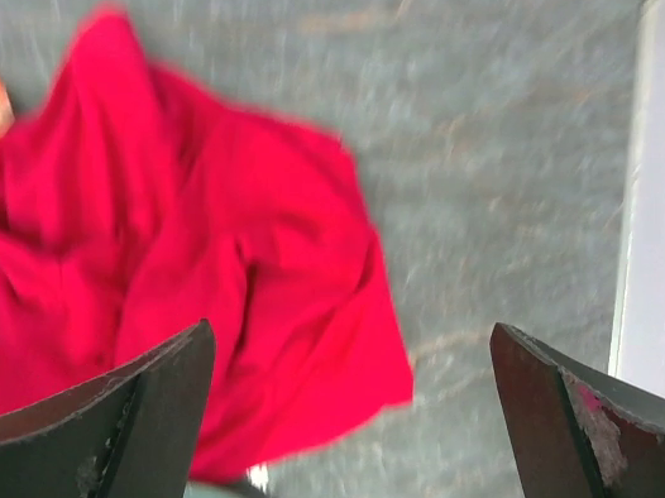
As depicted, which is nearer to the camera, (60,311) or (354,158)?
(60,311)

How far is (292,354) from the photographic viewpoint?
32.4 cm

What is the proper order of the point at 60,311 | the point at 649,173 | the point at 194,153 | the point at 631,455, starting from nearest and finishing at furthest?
the point at 631,455
the point at 60,311
the point at 194,153
the point at 649,173

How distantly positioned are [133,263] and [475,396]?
26.4 centimetres

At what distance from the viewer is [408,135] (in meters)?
0.374

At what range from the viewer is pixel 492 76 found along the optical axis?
0.390 m

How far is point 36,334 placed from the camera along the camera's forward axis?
279mm

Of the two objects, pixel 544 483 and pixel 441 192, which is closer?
pixel 544 483

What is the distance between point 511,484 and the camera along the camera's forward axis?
0.376 metres

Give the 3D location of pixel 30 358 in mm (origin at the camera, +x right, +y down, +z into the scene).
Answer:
(-165, 60, 276)

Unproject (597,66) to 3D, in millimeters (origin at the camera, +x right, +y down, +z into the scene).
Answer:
(225, -155, 410)

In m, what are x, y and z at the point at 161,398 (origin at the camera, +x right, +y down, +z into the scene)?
(-0.038, 0.033, 0.110)

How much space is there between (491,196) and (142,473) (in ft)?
1.116

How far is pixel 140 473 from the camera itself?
9.9 centimetres

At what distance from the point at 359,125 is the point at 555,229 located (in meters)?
0.181

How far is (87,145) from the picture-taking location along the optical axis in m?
0.311

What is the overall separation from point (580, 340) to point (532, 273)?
7.1cm

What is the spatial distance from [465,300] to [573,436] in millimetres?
292

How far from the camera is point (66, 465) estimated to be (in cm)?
7.5

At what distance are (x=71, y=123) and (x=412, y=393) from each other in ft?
0.954

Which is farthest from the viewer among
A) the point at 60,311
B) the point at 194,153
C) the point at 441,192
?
the point at 441,192

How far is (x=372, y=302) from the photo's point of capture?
0.337 meters

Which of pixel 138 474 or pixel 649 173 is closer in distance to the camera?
pixel 138 474
